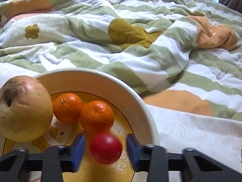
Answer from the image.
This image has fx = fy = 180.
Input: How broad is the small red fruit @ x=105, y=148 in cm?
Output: 3.0
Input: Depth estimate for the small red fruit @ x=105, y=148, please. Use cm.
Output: 14.5
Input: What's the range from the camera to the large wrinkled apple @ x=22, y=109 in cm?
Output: 15.7
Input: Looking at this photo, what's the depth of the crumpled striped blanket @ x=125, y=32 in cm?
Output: 54.8
